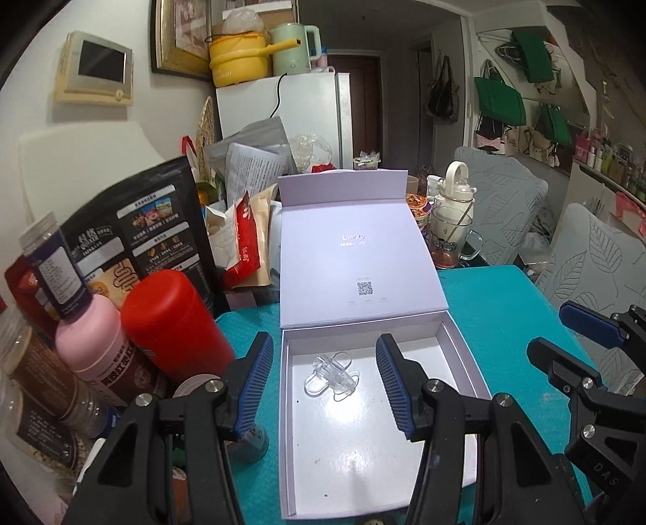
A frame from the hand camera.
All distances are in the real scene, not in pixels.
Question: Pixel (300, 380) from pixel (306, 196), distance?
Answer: 29.1 centimeters

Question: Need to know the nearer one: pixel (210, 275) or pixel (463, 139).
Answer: pixel (210, 275)

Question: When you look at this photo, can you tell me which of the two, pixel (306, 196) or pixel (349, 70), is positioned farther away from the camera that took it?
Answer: pixel (349, 70)

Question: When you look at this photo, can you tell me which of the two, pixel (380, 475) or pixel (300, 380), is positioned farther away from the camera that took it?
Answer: pixel (300, 380)

